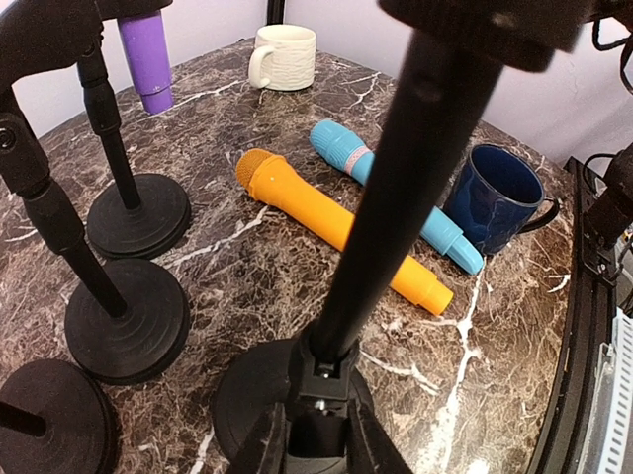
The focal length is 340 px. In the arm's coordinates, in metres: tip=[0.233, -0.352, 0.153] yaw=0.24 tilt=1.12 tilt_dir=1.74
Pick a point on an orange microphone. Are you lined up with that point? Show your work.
Orange microphone: at (271, 182)
Going straight down, the gripper lands at: (316, 417)
Gap right in the picture ~ -0.024 m
Gap up in the picture ~ 0.218 m
Picture right, in the arm's axes = (cos(yaw), sin(yaw)) = (cos(0.24), sin(0.24)) = (0.971, 0.238)
Picture up, in the arm's axes = (-sin(yaw), cos(yaw)) = (-0.238, 0.971)
Move = gap right * picture right + gap up * picture up = -0.024 * (0.971, 0.238) + 0.218 * (-0.238, 0.971) = (-0.075, 0.206) m
New position = tip + move = (0.233, -0.352) + (-0.075, 0.206) = (0.158, -0.146) m
Length of the move = sqrt((-0.075)**2 + 0.206**2) = 0.219 m
Lined up (within 0.02 m)? 0.219 >= 0.02, so no
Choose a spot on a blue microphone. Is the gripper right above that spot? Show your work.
Blue microphone: at (337, 143)
Going straight down, the gripper lands at: (316, 417)
Gap right in the picture ~ 0.042 m
Gap up in the picture ~ 0.287 m
Picture right, in the arm's axes = (cos(yaw), sin(yaw)) = (cos(0.24), sin(0.24)) = (0.971, 0.238)
Picture up, in the arm's axes = (-sin(yaw), cos(yaw)) = (-0.238, 0.971)
Move = gap right * picture right + gap up * picture up = 0.042 * (0.971, 0.238) + 0.287 * (-0.238, 0.971) = (-0.028, 0.289) m
New position = tip + move = (0.233, -0.352) + (-0.028, 0.289) = (0.205, -0.063) m
Length of the move = sqrt((-0.028)**2 + 0.289**2) = 0.290 m
Lined up (within 0.02 m)? 0.290 >= 0.02, so no
